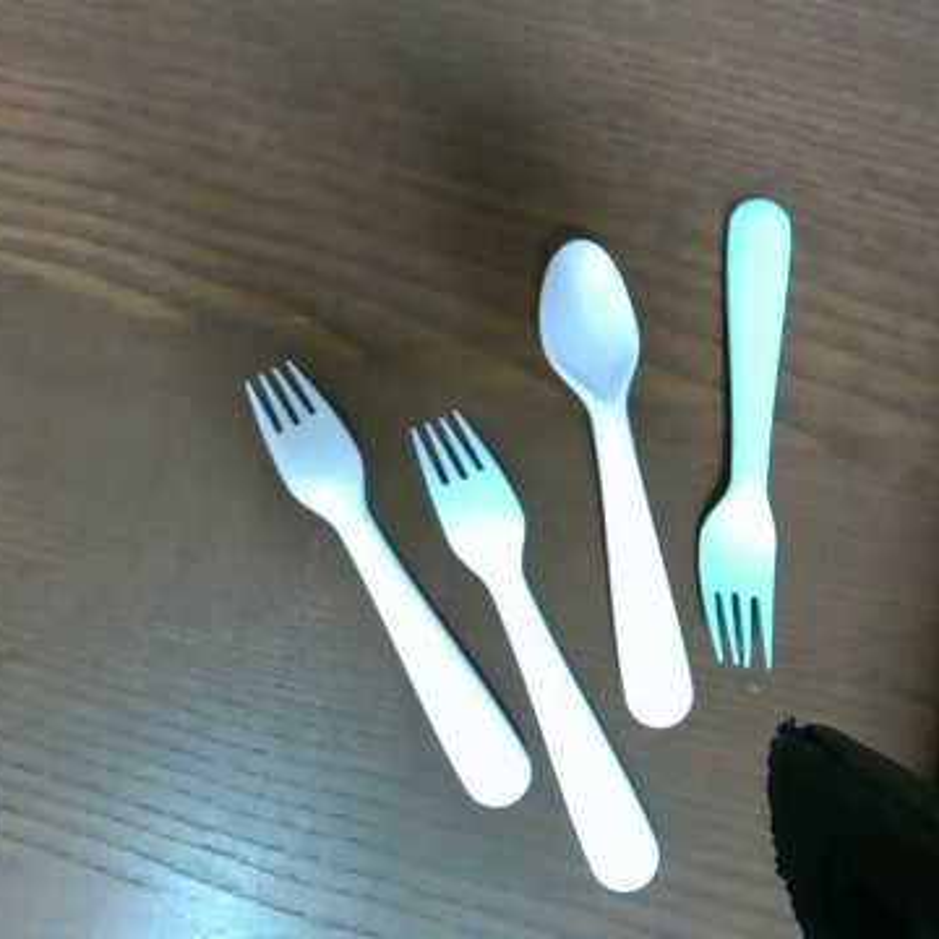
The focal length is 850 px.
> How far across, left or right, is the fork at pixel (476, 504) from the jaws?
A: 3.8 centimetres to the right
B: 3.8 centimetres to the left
A
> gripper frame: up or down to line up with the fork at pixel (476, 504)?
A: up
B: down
B
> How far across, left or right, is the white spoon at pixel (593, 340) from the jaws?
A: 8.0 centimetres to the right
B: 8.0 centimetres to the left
A
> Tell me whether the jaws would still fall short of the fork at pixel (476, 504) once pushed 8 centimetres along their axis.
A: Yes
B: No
A
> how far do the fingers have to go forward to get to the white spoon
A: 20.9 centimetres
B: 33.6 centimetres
A
